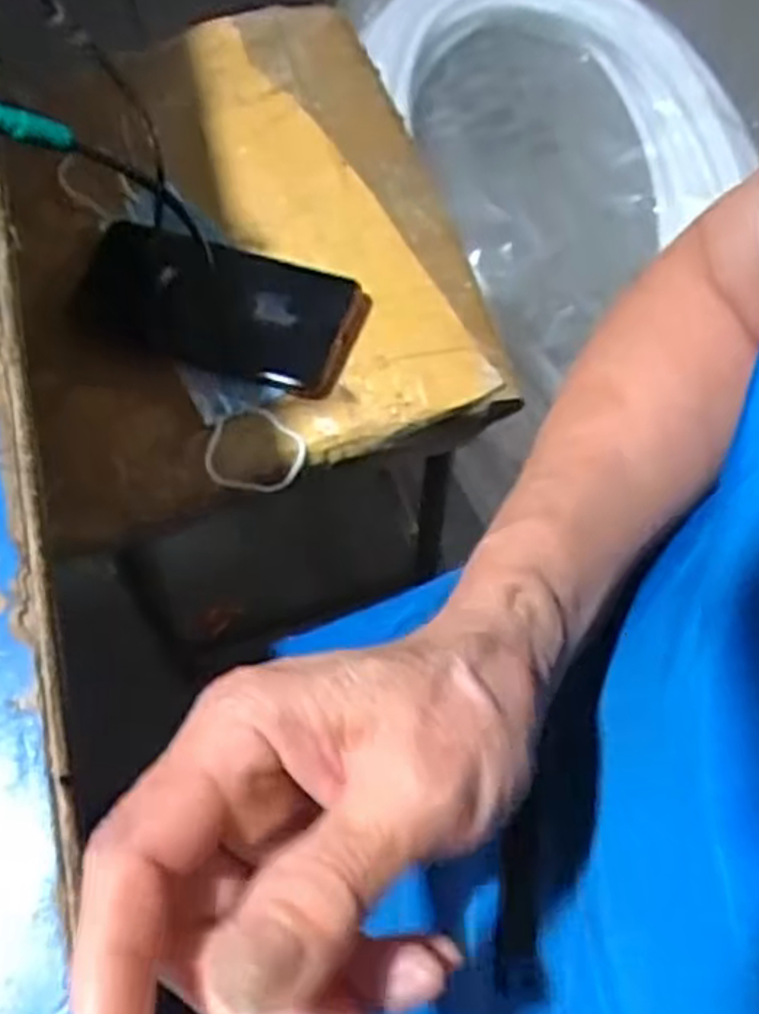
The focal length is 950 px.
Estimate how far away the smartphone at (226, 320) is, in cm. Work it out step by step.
Edges: (86, 274), (351, 347)
Physical size across the view ≈ 16.8 cm
Size in pixels = sqrt((351 - 86)^2 + (347 - 274)^2) = 275 px
Depth = focal length * physical size / size in pixels = 950 * 16.8 / 275 = 58.0 cm
